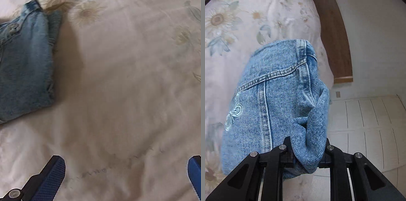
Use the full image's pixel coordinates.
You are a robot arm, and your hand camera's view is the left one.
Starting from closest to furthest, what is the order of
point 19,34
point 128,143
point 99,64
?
point 128,143, point 99,64, point 19,34

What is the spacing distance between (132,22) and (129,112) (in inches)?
5.77

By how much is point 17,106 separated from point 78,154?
11.1 cm

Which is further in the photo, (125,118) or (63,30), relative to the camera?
(63,30)

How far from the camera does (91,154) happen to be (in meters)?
0.193

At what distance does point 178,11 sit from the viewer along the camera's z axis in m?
0.241

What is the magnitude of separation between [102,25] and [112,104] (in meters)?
0.139

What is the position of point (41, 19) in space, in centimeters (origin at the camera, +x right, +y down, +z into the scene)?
(-11.5, -15.0, 28.0)

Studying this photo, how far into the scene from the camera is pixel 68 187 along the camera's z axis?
0.191 meters

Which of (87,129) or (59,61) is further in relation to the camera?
(59,61)

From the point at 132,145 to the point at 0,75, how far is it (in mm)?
243

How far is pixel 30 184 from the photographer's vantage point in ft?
0.266

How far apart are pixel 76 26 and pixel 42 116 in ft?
0.522

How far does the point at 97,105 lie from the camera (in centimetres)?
21.2

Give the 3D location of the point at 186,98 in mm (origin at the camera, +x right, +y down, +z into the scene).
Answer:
(104, -4, 188)

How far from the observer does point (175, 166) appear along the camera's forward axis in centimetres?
16.5

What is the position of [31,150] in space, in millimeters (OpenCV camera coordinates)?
(-99, 68, 221)

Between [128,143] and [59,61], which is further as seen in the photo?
[59,61]

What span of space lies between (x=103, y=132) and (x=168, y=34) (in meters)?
0.170

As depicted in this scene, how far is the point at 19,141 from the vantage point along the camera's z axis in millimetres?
232

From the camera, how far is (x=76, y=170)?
0.630 feet

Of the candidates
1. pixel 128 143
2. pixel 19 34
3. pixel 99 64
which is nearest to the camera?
pixel 128 143

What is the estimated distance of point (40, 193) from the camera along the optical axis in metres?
0.078
